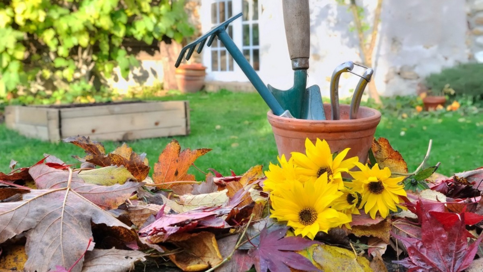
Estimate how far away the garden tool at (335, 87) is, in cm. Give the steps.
Edge pixels: (347, 61), (332, 119)
Actual size across the line of sight: about 10.2 cm
Apparent size = sqrt((347 - 332)^2 + (119 - 61)^2) = 60 px
Focal length: about 440 px
Distance = focal length * actual size / apparent size = 440 * 10.2 / 60 = 74.8 cm
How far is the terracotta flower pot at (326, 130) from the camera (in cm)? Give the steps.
Edge pixels: (267, 114), (380, 120)
Actual size across the line of sight: about 17.4 cm
Apparent size = sqrt((380 - 267)^2 + (120 - 114)^2) = 113 px
Distance = focal length * actual size / apparent size = 440 * 17.4 / 113 = 67.8 cm
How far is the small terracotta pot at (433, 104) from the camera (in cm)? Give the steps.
Edge pixels: (423, 103), (446, 100)
Actual size across the line of sight: about 24.5 cm
Apparent size = sqrt((446 - 423)^2 + (103 - 100)^2) = 23 px
Distance = focal length * actual size / apparent size = 440 * 24.5 / 23 = 468.7 cm
